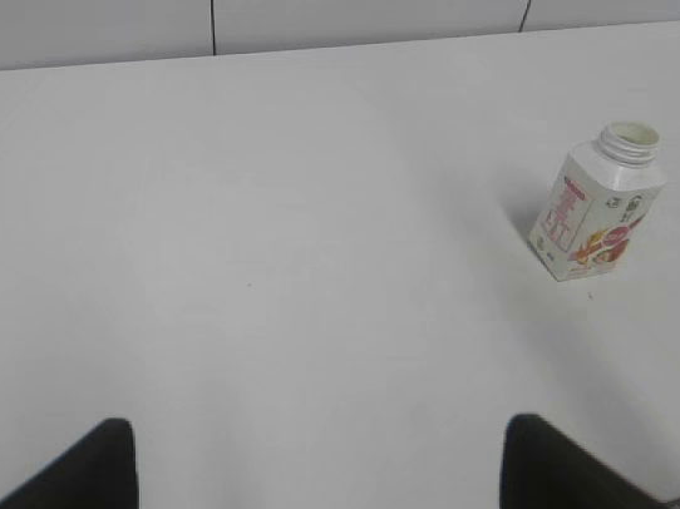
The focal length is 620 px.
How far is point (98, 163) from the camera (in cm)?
54.9
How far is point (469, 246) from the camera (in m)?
0.508
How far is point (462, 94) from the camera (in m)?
0.660
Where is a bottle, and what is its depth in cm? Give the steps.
Location: (611, 178)
Edge pixels: (553, 276), (642, 124)
Span in pixels = sqrt((642 - 553)^2 + (276 - 124)^2) = 176 px
Physical span: about 12.5 cm
Distance from the camera = focal length * physical span / span in pixels = 620 * 12.5 / 176 = 44.0 cm
